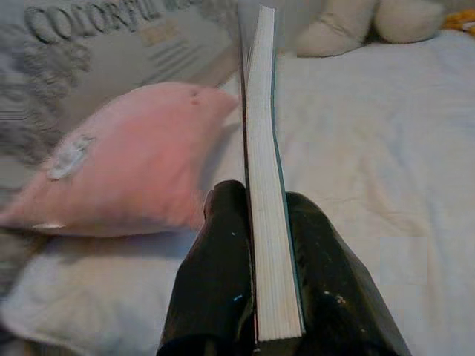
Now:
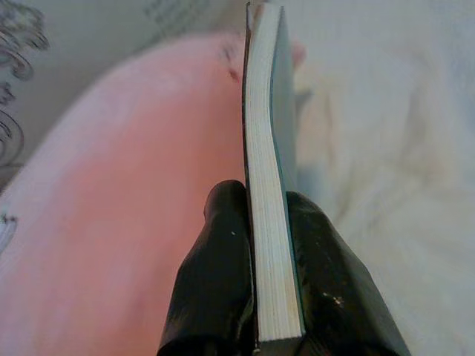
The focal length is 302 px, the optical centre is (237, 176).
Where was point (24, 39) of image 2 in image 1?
[78, 65]
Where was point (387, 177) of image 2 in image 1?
hidden
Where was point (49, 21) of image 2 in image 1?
[93, 56]
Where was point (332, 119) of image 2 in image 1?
hidden
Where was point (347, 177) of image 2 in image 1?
hidden
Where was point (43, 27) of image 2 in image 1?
[89, 59]
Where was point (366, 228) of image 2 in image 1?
hidden
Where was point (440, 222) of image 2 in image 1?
hidden
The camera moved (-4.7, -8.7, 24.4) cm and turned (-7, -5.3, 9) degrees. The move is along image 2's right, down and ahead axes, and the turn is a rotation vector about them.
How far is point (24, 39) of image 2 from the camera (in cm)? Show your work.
Match in image 1: (78, 65)
Lens distortion: small
With the camera's turn undone = (78, 65) rotated by (7, 5.3, -9) degrees = (88, 52)
Disparity in x = 88 - 24 = 64 px
Pixels from centre = 88 - 237 = -149 px
Depth = (focal length × move right - pixels from centre × move ahead) / disparity = (302 × (-4.7) - (-149) × 24.4) / 64 = (-1419.4 - (-3635.6)) / 64 = 2216.2 / 64 = 34.6 cm
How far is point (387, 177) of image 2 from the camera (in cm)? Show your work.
Match in image 1: hidden, so can't triangulate
Estimated depth ≈ 26.0 cm
